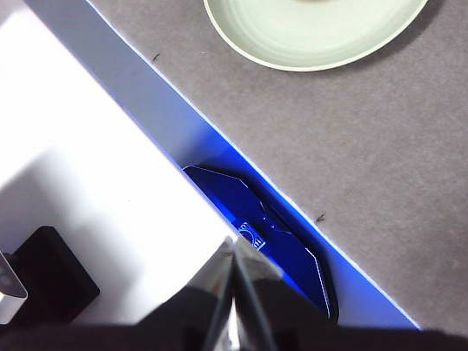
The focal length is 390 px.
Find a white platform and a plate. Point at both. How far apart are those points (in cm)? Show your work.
White platform: pixel (63, 149), depth ≈ 39.0 cm
Plate: pixel (314, 27), depth ≈ 34.2 cm
Offset in the image plane ≈ 26.0 cm
Depth offset = 39.0 - 34.2 = 4.8 cm
Distance = sqrt(offset in the image plane^2 + depth offset^2) = sqrt(26.0^2 + 4.8^2) = 26.4 cm
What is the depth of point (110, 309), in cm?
35.6
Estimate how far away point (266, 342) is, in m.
0.079
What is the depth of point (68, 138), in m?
0.391
